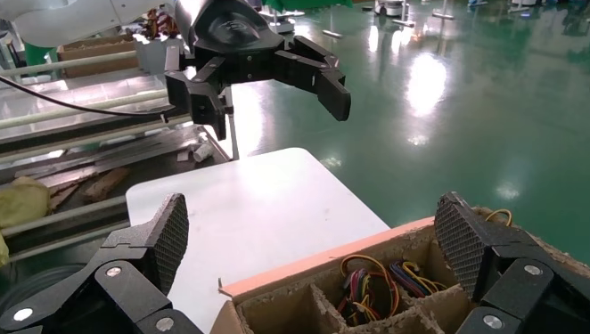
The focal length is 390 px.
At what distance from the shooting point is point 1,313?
95.3 cm

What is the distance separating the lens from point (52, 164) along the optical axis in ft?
6.225

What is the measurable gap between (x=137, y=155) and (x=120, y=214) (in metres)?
0.536

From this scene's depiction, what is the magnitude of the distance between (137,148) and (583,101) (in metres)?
3.584

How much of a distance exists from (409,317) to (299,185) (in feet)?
2.319

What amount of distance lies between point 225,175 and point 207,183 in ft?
0.214

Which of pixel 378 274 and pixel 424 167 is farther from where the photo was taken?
pixel 424 167

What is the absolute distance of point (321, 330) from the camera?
18.51 inches

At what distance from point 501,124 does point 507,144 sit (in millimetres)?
337

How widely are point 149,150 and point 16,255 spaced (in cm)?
80.8

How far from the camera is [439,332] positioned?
431 mm

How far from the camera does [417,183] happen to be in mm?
2458

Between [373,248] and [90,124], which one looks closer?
[373,248]

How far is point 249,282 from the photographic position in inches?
18.23

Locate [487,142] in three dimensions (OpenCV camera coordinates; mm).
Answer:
(1397, -172, 2853)

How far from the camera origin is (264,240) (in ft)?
3.038

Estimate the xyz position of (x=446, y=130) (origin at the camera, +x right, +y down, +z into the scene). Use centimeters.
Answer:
(116.8, -27.9, 303.3)

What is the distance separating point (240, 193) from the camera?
1.094 metres

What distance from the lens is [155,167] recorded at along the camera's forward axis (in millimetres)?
1871

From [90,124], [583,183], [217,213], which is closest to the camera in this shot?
[217,213]

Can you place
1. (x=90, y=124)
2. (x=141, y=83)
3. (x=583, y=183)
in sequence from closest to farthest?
(x=90, y=124) < (x=141, y=83) < (x=583, y=183)

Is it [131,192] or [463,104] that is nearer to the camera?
[131,192]

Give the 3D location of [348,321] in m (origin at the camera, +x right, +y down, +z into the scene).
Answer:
(0.061, 0.180, 0.444)
